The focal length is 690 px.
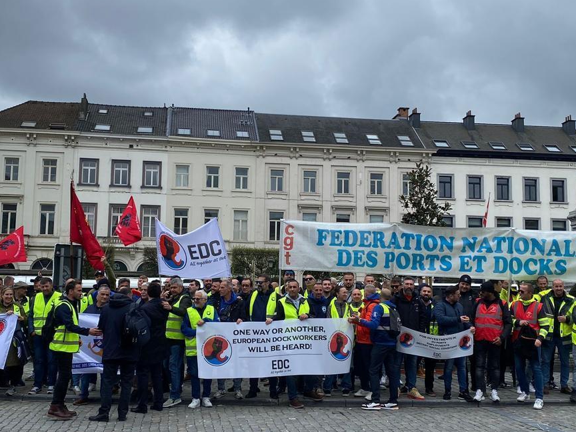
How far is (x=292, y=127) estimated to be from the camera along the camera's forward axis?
52.9m

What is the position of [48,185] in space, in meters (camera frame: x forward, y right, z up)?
(47.33, -16.58, 2.10)

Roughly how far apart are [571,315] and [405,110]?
4577cm

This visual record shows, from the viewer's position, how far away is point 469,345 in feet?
37.5

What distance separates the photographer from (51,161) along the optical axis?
4766 centimetres

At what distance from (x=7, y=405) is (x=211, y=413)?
3.24m

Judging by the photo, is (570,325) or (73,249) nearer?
(570,325)

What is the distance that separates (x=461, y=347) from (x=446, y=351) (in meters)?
0.25

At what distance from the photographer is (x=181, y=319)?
10814 mm

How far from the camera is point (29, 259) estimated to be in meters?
46.6

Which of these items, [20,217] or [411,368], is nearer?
[411,368]

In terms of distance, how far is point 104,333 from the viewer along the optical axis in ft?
31.2

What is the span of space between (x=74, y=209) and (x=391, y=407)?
397 inches

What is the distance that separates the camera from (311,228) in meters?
13.9

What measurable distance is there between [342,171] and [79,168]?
18.8 meters

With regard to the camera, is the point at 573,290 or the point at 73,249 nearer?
the point at 573,290

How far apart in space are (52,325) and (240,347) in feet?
9.47

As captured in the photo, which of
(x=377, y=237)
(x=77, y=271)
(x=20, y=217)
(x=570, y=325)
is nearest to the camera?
(x=570, y=325)

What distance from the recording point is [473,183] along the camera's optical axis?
5238 cm

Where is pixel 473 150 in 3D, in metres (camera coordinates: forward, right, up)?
(52.61, 14.19, 5.02)

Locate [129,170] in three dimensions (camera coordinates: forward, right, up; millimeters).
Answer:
(48499, -11263, 3235)

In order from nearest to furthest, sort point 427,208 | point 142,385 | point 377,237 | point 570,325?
point 142,385, point 570,325, point 377,237, point 427,208

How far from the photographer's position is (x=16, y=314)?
1131cm
